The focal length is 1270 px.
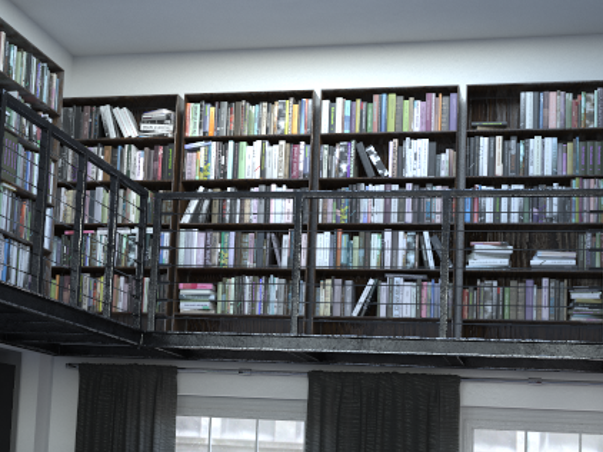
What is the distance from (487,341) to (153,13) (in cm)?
290

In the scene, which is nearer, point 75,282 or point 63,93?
point 75,282

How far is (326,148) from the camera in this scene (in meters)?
8.07

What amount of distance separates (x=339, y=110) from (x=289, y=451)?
220 centimetres

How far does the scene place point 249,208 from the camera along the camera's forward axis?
26.6 ft

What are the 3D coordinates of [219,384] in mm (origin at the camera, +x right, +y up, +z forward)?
(-533, -1027, 8185)

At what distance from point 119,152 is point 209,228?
79cm

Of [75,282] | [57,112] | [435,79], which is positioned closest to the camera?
[75,282]

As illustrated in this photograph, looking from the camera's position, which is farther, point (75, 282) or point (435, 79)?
point (435, 79)

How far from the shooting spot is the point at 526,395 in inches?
308

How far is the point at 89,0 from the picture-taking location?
7.73 m

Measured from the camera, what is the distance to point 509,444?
7.92m

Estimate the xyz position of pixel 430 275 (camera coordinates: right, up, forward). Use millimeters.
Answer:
(794, -309, 7963)

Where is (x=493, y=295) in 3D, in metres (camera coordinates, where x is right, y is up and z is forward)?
(1.14, -0.42, 7.70)

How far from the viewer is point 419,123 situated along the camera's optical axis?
314 inches

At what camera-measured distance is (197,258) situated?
26.6ft

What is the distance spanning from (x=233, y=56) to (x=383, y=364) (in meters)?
2.31

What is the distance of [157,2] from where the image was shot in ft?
25.4

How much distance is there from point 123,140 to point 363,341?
7.57ft

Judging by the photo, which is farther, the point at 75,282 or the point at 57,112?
the point at 57,112

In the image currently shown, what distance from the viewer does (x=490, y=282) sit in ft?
25.3

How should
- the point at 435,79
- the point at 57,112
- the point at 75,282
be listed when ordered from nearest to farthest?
1. the point at 75,282
2. the point at 57,112
3. the point at 435,79

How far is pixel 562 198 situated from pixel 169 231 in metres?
2.34
